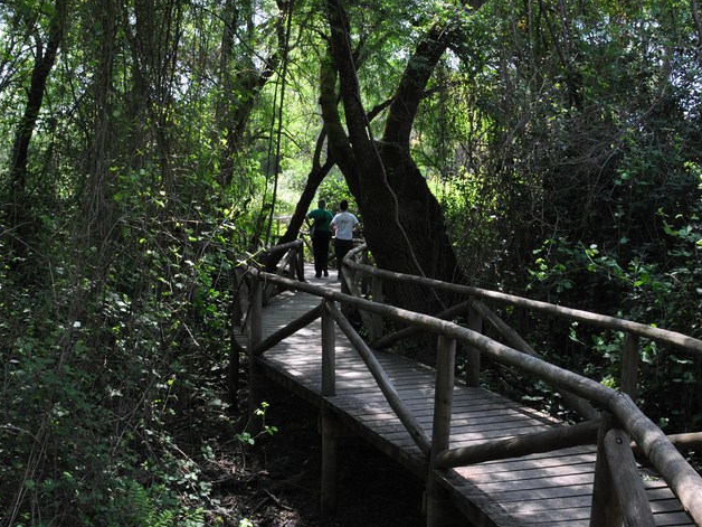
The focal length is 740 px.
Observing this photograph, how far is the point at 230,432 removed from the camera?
7.38 metres

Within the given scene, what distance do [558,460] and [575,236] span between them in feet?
12.3

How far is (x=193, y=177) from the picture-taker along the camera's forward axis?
16.2 ft

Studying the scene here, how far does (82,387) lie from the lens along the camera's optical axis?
4472 millimetres

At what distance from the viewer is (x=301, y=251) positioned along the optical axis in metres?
14.3

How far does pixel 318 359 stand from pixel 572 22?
4.73 m

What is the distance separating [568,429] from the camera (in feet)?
10.4

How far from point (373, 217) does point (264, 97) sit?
294cm

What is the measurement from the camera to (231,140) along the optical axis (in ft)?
20.0

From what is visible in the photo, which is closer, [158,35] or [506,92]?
[158,35]

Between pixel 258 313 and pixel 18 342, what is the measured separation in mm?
4297

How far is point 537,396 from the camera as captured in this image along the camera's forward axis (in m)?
6.89

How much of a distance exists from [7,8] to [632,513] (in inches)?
293

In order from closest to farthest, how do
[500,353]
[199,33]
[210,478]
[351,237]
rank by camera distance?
1. [500,353]
2. [199,33]
3. [210,478]
4. [351,237]

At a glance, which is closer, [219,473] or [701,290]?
[701,290]

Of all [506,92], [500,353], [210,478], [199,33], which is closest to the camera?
[500,353]

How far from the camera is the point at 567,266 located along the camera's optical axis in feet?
24.5

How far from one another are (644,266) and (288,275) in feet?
27.1

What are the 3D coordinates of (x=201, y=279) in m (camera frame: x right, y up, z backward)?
(-1.07, -0.11, -5.28)

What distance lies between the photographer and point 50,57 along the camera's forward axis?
18.2 ft

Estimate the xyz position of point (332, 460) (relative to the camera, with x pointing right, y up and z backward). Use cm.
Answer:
(-16, -169, -631)

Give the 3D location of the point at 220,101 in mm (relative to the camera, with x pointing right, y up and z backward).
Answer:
(-943, 1173, -5325)

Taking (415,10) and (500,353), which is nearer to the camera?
(500,353)
